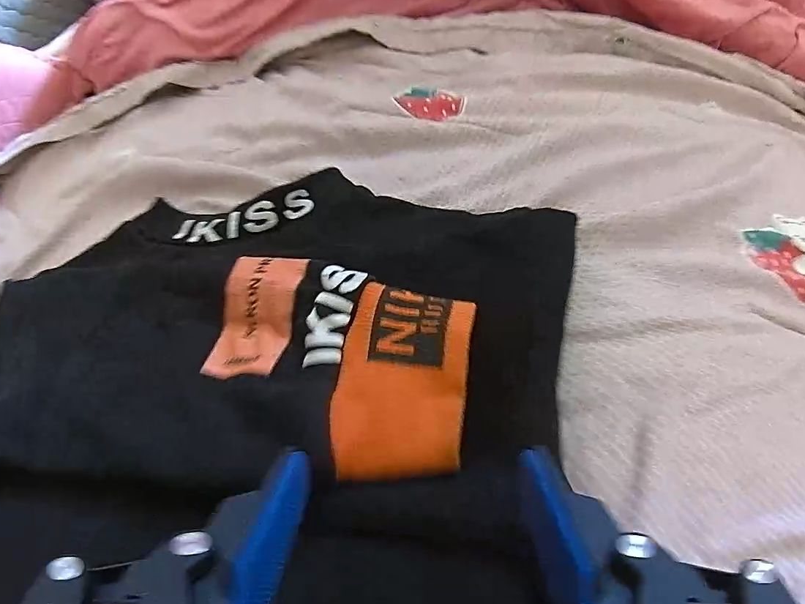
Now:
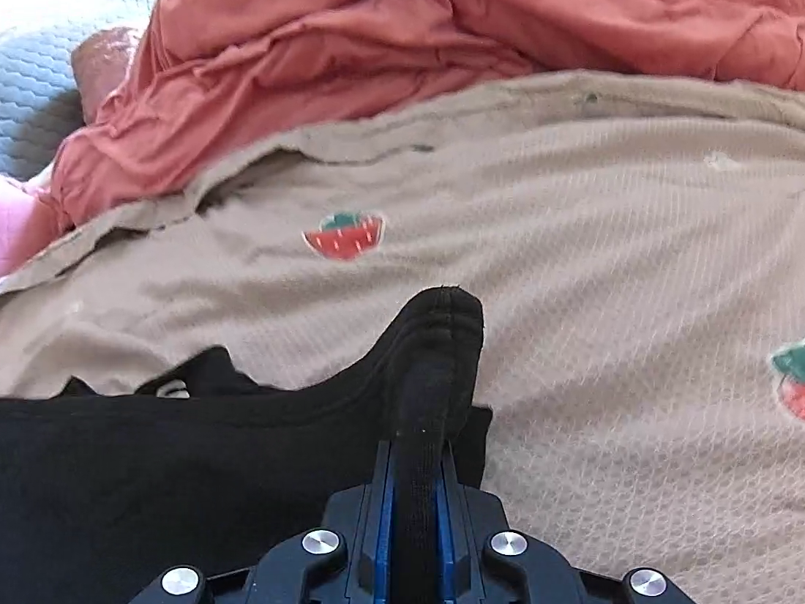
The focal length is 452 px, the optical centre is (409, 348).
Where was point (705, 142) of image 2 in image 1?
[704, 93]
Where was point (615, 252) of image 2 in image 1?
[637, 150]
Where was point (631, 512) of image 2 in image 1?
[662, 295]
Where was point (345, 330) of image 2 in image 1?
[440, 170]
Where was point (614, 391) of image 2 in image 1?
[643, 228]
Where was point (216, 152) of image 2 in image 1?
[277, 27]
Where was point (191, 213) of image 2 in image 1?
[249, 77]
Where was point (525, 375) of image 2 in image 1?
[585, 211]
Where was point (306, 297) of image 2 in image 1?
[401, 144]
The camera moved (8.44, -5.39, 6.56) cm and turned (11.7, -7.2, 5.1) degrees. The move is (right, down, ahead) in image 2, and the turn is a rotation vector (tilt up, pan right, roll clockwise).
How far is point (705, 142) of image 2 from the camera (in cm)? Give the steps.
Same point in image 1: (704, 93)
Lens distortion: too large to triangulate
Depth by eye ~ 26.4 cm
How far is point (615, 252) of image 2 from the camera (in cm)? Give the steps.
Same point in image 1: (637, 150)
Lens distortion: too large to triangulate
Depth by eye ~ 21.5 cm
